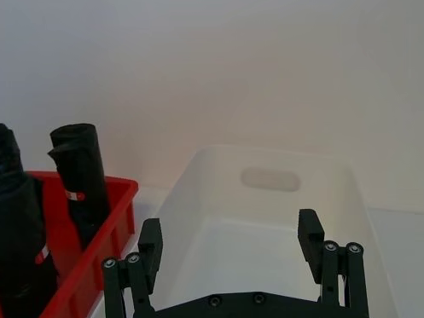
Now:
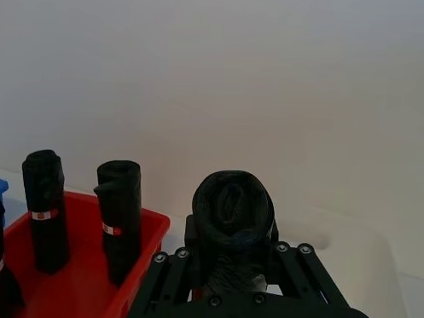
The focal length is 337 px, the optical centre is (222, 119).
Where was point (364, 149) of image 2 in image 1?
[321, 89]
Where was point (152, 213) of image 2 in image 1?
[117, 179]
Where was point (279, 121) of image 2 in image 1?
[235, 72]
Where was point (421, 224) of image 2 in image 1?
[384, 156]
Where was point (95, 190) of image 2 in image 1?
[50, 153]
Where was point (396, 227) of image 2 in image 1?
[361, 162]
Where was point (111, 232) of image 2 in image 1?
[75, 198]
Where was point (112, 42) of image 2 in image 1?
[55, 12]
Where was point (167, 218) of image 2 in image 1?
[135, 182]
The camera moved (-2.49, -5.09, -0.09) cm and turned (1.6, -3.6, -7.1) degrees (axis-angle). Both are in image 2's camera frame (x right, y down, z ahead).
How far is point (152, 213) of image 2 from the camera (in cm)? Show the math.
Match in image 1: (117, 179)
Lens distortion: small
Without the rotation = (117, 179) rotated by (-1.6, 3.6, 7.1) degrees = (132, 176)
Parallax in y = 176 - 213 = -37 px
Pixels from centre = 176 - 119 = 57 px
Depth = (focal length * move down - pixels from centre * move ahead) / parallax = (337 * (-5.09) - 57 * (-0.09)) / (-37) = (-1715.33 - (-5.13)) / (-37) = -1710.2 / (-37) = 46.2 cm
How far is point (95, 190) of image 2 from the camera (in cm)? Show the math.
Match in image 1: (50, 153)
Lens distortion: small
Without the rotation = (50, 153) rotated by (-1.6, 3.6, 7.1) degrees = (72, 142)
Parallax in y = 142 - 190 = -48 px
Pixels from centre = 142 - 119 = 23 px
Depth = (focal length * move down - pixels from centre * move ahead) / parallax = (337 * (-5.09) - 23 * (-0.09)) / (-48) = (-1715.33 - (-2.07)) / (-48) = -1713.26 / (-48) = 35.7 cm
